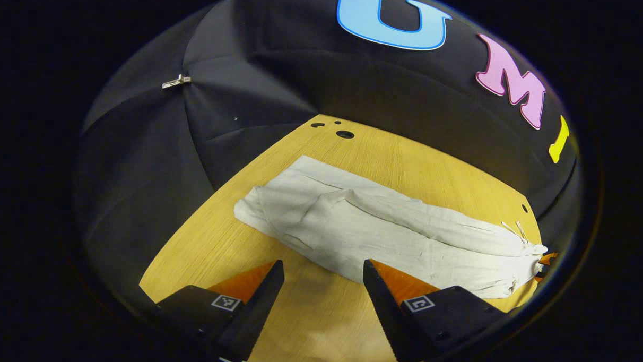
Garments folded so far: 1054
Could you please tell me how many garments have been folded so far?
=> 1054 garments
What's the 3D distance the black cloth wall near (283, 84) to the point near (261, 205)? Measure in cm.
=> 54.2 cm
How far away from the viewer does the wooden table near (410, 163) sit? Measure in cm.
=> 44.2 cm
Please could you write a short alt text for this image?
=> A wrist camera view of a pale garment lying in front of two gripper fingers, with colourful letters on a dark backdrop.
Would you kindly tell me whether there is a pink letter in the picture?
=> Yes, there is.
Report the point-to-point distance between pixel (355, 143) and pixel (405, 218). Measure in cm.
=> 30.8 cm
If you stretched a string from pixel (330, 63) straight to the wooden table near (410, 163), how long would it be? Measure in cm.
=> 44.8 cm
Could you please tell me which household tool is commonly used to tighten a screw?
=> A screwdriver
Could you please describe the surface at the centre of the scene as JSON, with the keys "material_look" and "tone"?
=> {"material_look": "wood", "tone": "light yellowish brown"}
